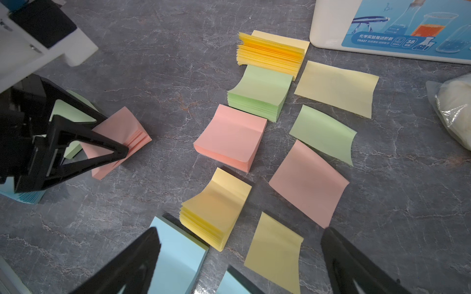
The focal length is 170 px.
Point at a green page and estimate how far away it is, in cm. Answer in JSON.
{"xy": [316, 129], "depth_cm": 22.8}
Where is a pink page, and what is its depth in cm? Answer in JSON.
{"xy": [306, 181], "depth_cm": 20.6}
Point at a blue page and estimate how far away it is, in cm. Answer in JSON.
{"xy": [184, 252], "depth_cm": 19.3}
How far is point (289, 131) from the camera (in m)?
0.241
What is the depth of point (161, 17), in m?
0.382
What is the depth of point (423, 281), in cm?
16.7
